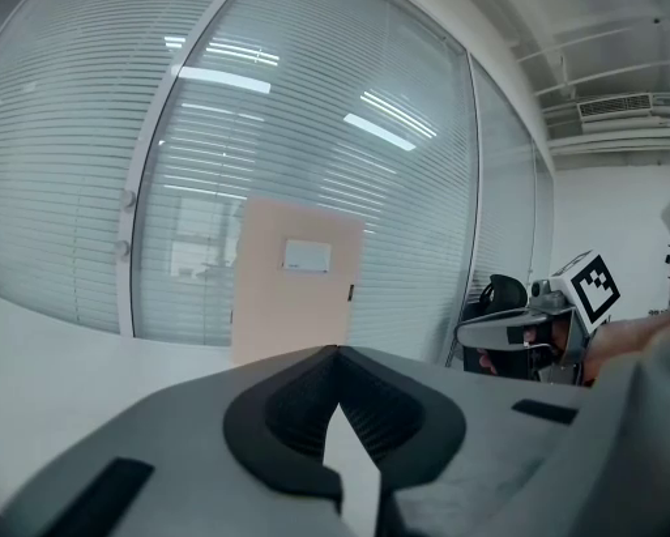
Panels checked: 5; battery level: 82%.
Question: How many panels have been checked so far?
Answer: So far, 5 panels have been checked.

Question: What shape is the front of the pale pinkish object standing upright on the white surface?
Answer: Its front is a rectangle.

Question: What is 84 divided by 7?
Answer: 84 divided by 7 is 12.

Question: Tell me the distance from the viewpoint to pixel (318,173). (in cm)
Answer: 45.3

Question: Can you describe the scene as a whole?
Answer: A gripper in the foreground faces a white surface where a pale pinkish panel with a small label stands upright. Behind it are glass panels with horizontal blinds reflecting ceiling lights. On the right, a hand is near another device carrying a black-and-white marker, with a black chair behind it.

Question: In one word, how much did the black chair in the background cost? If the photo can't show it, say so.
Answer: Unknown

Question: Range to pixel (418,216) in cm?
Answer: 60.9

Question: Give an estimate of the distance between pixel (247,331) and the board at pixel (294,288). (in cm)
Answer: 12.2

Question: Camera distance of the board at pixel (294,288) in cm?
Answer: 37.1

